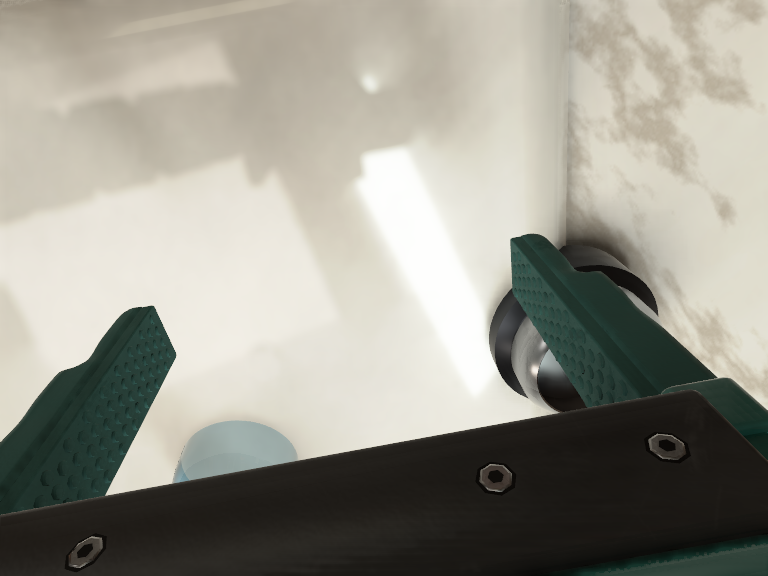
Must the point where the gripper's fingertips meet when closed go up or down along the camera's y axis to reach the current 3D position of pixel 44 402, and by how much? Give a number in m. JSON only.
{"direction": "down", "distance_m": 0.023}

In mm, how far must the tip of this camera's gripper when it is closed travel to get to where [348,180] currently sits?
100

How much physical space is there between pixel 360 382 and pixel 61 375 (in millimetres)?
191

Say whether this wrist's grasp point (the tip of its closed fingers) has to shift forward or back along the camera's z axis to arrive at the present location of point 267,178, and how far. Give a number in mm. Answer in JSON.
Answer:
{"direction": "forward", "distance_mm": 80}

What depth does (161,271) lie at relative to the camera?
250 mm

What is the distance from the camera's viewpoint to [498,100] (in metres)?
0.223

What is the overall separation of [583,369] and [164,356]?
4.68 inches

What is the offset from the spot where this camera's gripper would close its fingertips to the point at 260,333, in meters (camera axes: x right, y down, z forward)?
(-0.056, 0.023, 0.121)

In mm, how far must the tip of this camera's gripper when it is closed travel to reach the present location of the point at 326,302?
116

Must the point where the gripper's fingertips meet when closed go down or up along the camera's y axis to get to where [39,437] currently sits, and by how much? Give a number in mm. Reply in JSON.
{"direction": "down", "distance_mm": 28}

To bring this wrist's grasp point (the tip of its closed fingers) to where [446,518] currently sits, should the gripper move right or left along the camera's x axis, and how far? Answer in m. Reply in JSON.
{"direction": "right", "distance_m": 0.022}

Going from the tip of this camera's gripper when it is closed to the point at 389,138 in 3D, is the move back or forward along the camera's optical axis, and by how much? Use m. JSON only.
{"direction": "forward", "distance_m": 0.075}

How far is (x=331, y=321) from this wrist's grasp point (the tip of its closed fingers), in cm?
12.3

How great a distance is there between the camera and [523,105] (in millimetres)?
226

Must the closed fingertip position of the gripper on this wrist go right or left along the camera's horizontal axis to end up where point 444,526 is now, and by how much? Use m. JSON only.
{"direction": "right", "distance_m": 0.021}

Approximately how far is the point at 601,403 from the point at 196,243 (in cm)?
20.7

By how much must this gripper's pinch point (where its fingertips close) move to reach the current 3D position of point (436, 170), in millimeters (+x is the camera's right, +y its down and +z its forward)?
(41, -61, 85)

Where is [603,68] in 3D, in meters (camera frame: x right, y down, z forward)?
(0.110, -0.110, 0.239)

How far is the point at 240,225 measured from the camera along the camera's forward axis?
242 mm

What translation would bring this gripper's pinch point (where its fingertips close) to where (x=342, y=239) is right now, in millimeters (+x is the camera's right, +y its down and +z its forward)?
(-7, -29, 98)
